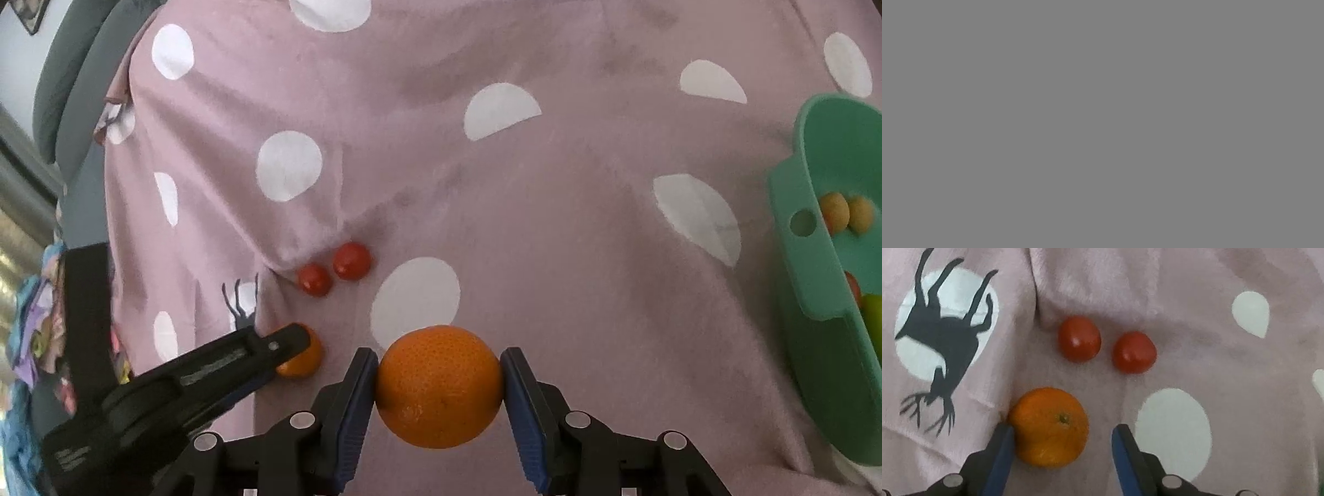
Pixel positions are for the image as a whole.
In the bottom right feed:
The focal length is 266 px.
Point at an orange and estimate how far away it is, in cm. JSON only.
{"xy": [1049, 427], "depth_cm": 11.6}
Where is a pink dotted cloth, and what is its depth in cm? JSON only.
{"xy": [1110, 264], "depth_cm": 16.3}
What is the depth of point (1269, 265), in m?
0.192
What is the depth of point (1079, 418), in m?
0.125
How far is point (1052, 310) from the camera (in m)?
0.158
